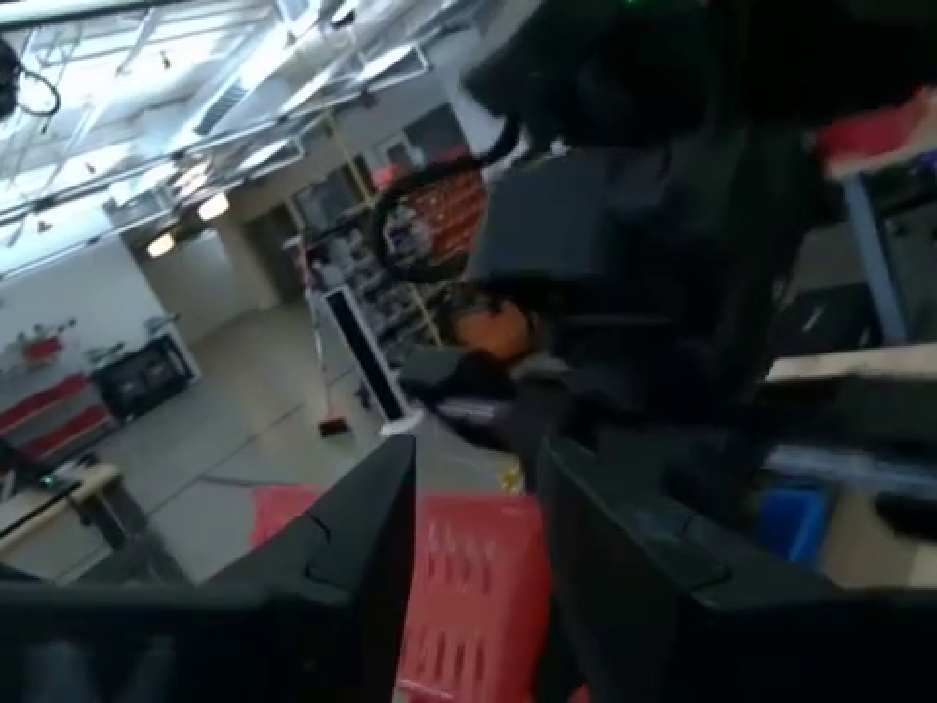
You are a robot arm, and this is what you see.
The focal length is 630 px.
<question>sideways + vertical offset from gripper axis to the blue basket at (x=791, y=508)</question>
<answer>16.2 cm to the right / 11.4 cm down</answer>
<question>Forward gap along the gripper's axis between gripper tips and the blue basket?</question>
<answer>16.1 cm</answer>
